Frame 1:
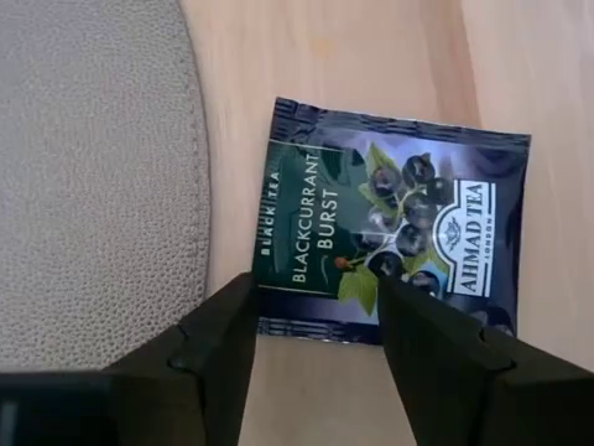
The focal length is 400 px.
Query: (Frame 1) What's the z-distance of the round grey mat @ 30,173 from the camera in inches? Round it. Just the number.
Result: 4
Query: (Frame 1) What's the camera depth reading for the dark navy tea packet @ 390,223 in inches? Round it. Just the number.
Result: 4
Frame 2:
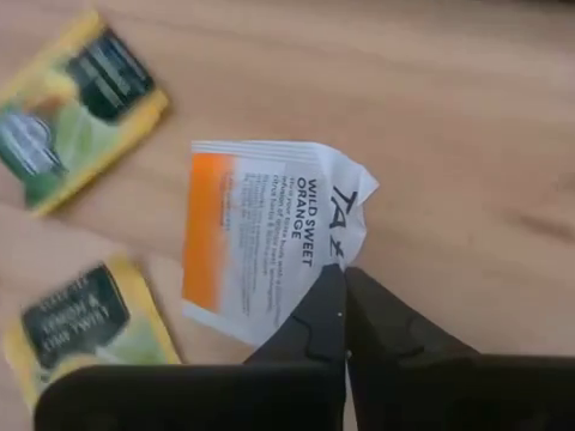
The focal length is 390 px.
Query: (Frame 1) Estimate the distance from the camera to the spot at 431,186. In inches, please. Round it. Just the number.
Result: 4
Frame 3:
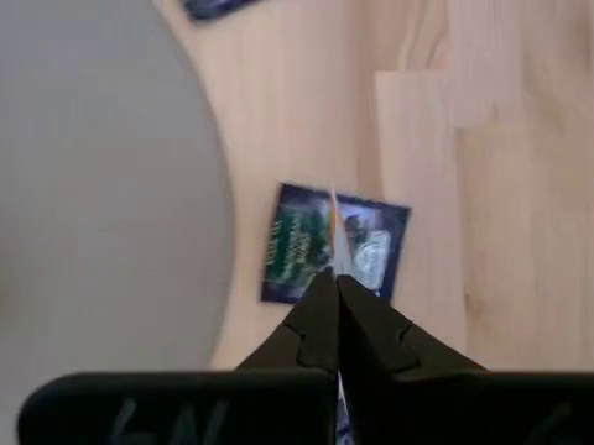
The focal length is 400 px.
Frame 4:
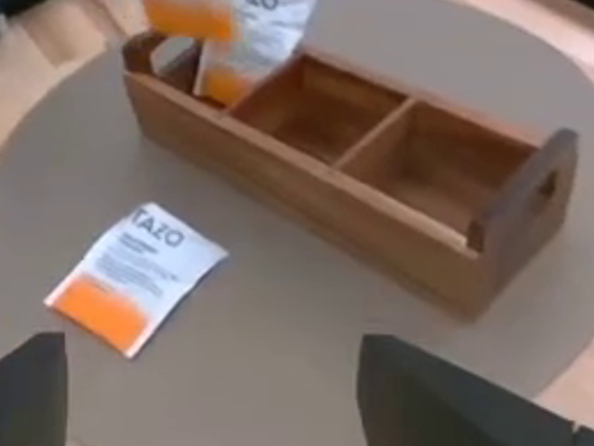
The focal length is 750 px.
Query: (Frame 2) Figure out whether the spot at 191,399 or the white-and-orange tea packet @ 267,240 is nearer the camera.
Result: spot at 191,399
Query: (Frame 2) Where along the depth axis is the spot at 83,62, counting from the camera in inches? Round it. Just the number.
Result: 7
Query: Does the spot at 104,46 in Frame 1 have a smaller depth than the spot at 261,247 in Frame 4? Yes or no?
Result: Yes.
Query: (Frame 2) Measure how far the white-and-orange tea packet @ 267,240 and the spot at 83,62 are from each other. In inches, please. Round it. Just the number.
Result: 5
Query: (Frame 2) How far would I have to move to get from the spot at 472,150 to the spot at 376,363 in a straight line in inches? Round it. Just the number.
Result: 4
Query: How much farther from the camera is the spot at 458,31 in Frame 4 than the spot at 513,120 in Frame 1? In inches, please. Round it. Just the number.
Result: 16
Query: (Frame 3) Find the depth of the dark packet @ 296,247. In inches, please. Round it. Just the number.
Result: 9
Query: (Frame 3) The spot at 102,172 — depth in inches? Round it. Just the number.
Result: 8
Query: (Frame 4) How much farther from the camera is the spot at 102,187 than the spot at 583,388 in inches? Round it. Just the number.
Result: 5
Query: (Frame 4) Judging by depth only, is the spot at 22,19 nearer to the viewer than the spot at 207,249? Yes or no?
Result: No.
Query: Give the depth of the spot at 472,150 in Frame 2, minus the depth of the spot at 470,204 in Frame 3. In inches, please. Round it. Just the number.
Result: -4
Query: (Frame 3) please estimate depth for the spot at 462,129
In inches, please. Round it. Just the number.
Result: 9
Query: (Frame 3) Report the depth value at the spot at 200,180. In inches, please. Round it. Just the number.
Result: 8
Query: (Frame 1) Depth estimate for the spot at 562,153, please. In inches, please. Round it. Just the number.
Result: 5
